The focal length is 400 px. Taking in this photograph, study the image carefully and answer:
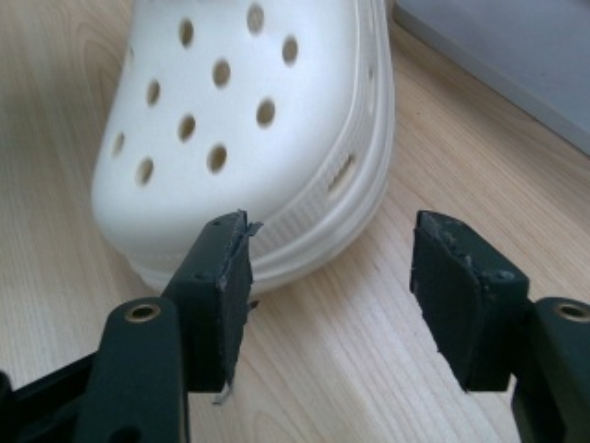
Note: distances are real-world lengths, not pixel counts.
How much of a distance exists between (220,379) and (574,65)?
29.3 cm

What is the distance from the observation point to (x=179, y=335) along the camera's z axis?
6.5cm

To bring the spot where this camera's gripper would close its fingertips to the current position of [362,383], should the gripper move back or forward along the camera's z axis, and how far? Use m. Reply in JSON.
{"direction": "forward", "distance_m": 0.061}

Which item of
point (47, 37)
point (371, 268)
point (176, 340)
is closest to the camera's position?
point (176, 340)

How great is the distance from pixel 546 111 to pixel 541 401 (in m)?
0.225

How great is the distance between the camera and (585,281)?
189mm

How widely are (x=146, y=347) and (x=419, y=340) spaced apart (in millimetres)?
148

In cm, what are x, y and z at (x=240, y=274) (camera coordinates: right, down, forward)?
(-1.1, 1.1, 8.5)

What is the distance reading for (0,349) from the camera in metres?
0.194

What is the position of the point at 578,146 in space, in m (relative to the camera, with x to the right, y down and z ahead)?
(0.164, -0.043, 0.228)

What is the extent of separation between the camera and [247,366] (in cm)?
18.1

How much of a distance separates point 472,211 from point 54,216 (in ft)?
0.770

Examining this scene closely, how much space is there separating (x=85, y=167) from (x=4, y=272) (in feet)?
0.246

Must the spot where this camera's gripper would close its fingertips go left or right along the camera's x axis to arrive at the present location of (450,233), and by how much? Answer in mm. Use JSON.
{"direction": "right", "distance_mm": 24}

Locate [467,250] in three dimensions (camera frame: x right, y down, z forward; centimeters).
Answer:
(3.5, 0.6, 8.1)

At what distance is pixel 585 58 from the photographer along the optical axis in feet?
0.840

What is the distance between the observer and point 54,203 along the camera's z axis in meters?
0.237

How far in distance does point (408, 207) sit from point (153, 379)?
0.603 ft

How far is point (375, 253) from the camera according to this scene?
0.671ft

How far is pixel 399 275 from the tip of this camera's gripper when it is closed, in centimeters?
9.7

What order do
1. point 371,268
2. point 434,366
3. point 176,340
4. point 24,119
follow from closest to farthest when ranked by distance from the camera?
point 176,340, point 434,366, point 371,268, point 24,119

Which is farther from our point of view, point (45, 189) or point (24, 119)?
point (24, 119)

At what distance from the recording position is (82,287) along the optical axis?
0.207m

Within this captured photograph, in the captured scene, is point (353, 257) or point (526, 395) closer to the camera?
point (526, 395)

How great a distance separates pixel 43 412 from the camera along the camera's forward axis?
0.063 meters

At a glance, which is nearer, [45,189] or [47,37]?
[45,189]

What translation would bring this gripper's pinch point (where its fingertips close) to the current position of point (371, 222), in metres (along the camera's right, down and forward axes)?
(0.031, -0.006, 0.102)
